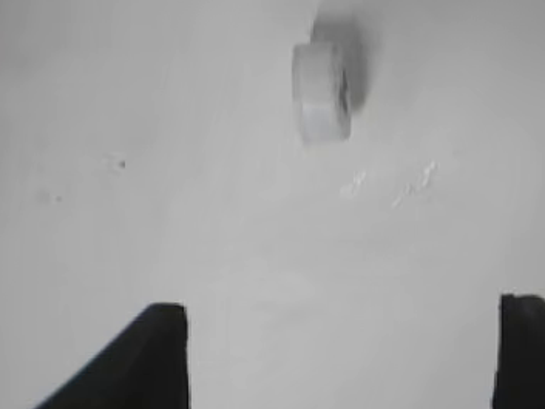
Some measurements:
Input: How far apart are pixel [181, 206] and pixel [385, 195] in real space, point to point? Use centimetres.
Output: 7.0 cm.
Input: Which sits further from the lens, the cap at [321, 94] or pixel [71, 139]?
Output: Pixel [71, 139].
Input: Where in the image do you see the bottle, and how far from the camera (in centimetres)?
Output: I can't tell, because I don't see any bottle.
